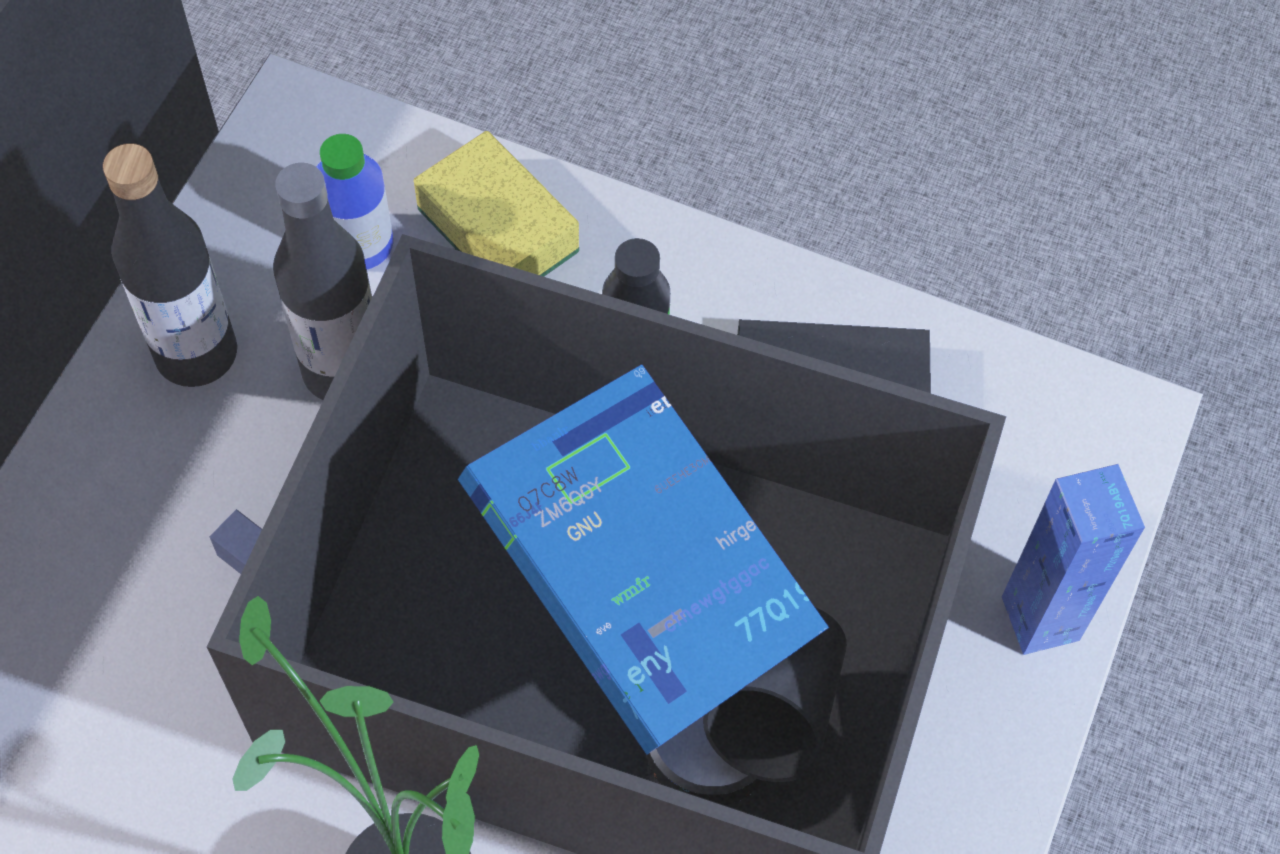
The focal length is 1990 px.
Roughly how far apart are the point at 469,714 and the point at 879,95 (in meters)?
1.519

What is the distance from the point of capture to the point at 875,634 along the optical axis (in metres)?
1.337

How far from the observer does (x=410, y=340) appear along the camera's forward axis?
1.346 metres

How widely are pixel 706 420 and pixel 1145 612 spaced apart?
1108mm

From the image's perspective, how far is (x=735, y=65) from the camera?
2642mm

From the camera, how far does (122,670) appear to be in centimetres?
131.9

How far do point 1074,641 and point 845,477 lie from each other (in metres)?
0.188

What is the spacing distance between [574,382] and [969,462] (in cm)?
27.5

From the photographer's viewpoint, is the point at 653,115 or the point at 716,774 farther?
the point at 653,115

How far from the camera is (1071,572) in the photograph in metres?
1.214

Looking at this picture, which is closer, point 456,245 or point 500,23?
point 456,245

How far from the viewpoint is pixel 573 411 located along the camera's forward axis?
1.206m

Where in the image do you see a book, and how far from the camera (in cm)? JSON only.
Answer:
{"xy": [642, 556], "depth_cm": 118.4}

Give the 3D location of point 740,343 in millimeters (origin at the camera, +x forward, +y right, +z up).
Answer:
(1247, 63, 52)

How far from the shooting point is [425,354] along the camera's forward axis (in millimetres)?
1396

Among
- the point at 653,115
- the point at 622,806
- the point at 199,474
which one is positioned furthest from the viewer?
the point at 653,115

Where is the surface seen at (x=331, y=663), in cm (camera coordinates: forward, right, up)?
(132.1, -20.5, -15.7)

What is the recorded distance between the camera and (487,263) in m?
1.271
